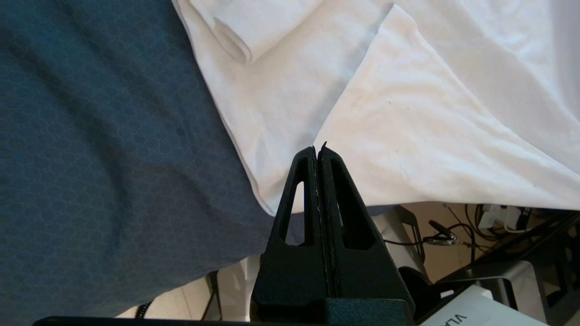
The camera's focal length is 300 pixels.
Prompt: How far is the garment at 408,112 from me, looking through this camera in cm?
Response: 27

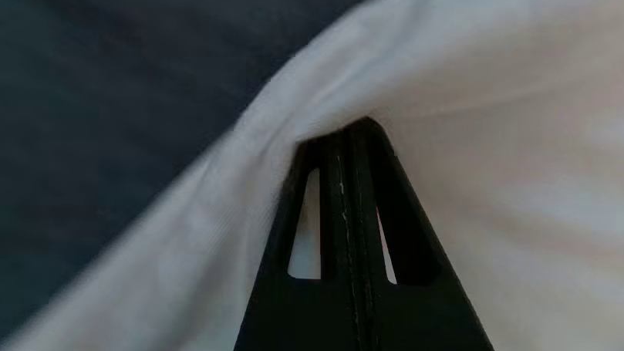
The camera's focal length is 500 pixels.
Prompt: How far is the surface at 311,323 from me, looking through this camera in cm?
Response: 8

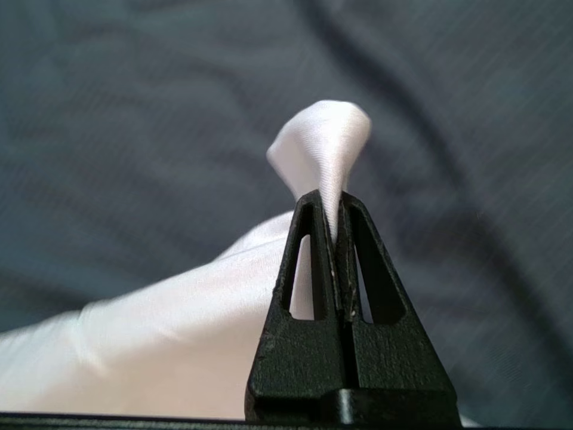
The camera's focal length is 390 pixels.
Prompt: How far is the surface at 500,405 from me, looking through this camera in cm?
Response: 17

